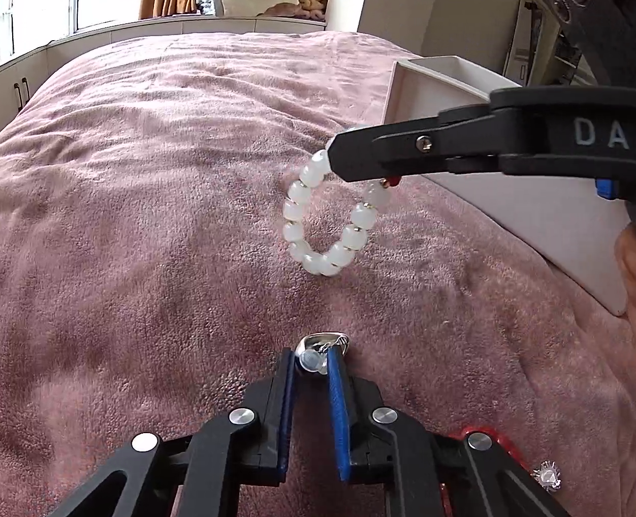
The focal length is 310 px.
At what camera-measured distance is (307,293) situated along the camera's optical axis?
143 mm

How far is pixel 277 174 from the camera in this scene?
206mm

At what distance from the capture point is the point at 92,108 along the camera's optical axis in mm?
228

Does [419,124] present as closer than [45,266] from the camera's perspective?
Yes

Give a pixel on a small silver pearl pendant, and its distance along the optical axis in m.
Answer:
[320,345], 0.122 m

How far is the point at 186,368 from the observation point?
0.105 m

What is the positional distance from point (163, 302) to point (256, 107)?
0.228 meters

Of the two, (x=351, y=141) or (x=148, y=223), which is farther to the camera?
(x=148, y=223)

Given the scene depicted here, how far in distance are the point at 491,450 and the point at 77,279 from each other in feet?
0.564

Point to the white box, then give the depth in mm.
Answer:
(445, 91), 197 mm

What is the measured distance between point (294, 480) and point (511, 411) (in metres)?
0.111

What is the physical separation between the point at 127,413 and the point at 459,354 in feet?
0.487

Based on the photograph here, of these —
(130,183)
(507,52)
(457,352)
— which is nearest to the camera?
(457,352)

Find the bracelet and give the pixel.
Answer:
[328, 229]

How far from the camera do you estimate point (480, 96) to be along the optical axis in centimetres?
17.9

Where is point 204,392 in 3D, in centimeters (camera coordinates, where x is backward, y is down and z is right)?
(-10.1, 4.9, -4.1)

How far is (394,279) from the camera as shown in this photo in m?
0.160

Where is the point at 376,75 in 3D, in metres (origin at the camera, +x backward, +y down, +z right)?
(-0.444, -0.300, 0.098)

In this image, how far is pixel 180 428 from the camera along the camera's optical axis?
90 mm

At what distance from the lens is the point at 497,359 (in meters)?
0.140
